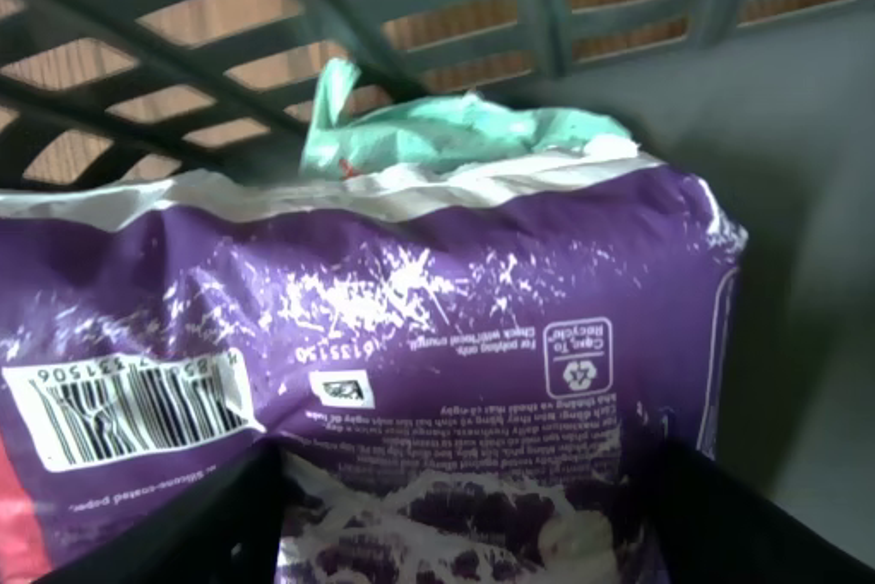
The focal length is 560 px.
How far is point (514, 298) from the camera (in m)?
0.081
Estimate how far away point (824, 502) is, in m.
0.145
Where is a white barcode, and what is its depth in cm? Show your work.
Pixel: (117, 406)
Opposite edges: (25, 420), (249, 394)
Size in pixels = √((249 − 25)² + (420 − 394)²) = 226 px
Real size ≈ 3.5 cm
Depth = focal length × real size ÷ size in pixels = 560 × 3.5 ÷ 226 = 8.7 cm
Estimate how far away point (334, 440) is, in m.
0.087
